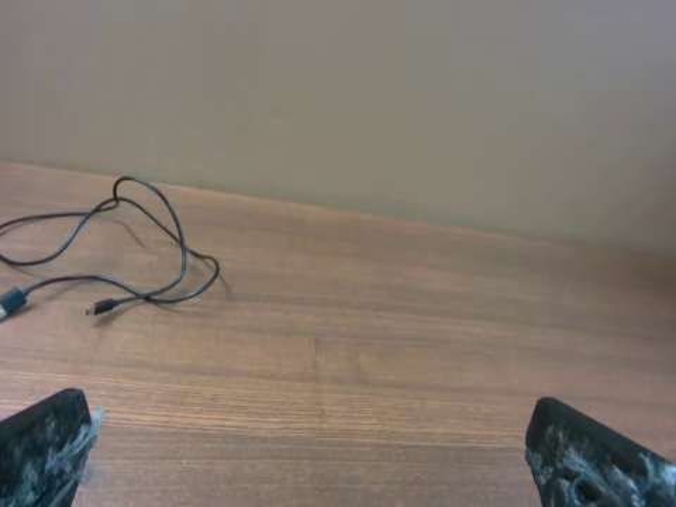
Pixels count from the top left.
What is the distance between the camera and point (662, 165)?
693 mm

what depth is point (58, 203) at
488 mm

For this photo, is point (93, 31) or point (361, 344) closer to the camera?
point (361, 344)

Tell me how far into the scene point (566, 141) sits, measured from the camera.
653 mm

Looking at this photo, what's the depth of point (578, 259)?
683 mm

Along the viewing direction, how far away is point (476, 123)?
622 mm

